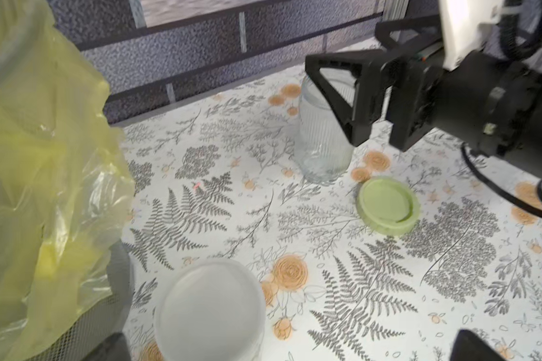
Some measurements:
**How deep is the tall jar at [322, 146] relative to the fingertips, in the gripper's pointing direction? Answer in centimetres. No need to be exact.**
Around 30 cm to go.

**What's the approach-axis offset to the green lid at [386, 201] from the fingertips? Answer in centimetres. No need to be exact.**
30 cm more.

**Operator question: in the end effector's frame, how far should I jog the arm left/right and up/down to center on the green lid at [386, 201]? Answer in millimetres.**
Go 134 mm right and 155 mm down.

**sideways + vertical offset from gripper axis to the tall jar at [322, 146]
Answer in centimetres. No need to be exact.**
It's 4 cm right and 8 cm down.

